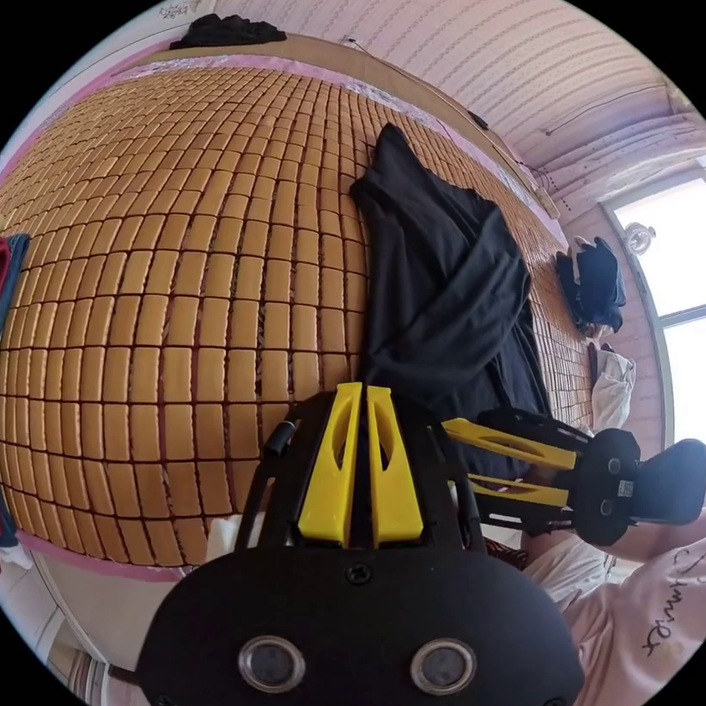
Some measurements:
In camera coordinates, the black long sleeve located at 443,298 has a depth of 266 millimeters.
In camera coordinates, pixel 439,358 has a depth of 246 millimeters.
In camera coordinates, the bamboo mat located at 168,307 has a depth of 154 millimeters.
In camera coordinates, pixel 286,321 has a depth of 192 millimeters.
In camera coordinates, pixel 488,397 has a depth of 278 millimeters.
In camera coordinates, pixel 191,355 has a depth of 156 millimeters.
